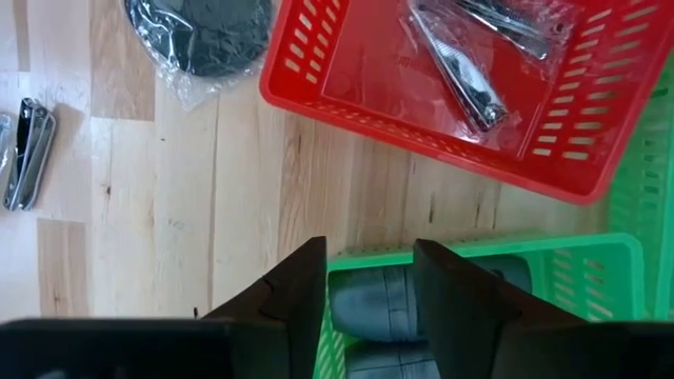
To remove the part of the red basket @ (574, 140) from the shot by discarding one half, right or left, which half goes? right
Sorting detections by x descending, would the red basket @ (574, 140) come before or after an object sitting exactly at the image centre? before
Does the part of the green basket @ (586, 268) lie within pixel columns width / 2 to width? yes
